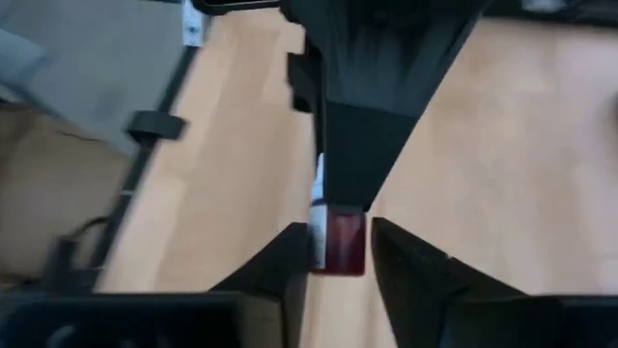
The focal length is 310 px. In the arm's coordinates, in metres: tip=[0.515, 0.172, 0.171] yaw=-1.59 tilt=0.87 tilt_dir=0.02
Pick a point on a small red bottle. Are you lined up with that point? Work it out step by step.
Small red bottle: at (338, 226)
Spot straight below the gripper: (340, 227)
Offset right in the picture ≈ -0.001 m
Offset up in the picture ≈ -0.005 m
Picture right, in the arm's axes = (cos(yaw), sin(yaw)) = (cos(-1.59), sin(-1.59)) = (-0.019, -1.000)
Picture up, in the arm's axes = (-sin(yaw), cos(yaw)) = (1.000, -0.019)
Move = offset right × picture right + offset up × picture up = -0.001 × (-0.019, -1.000) + (-0.005) × (1.000, -0.019) = (-0.005, 0.001) m
Target = tip + move = (0.515, 0.172) + (-0.005, 0.001) = (0.510, 0.173) m
Distance to move = √((-0.005)² + 0.001²) = 0.005 m
Lined up (within 0.02 m)? 0.005 < 0.02, so yes
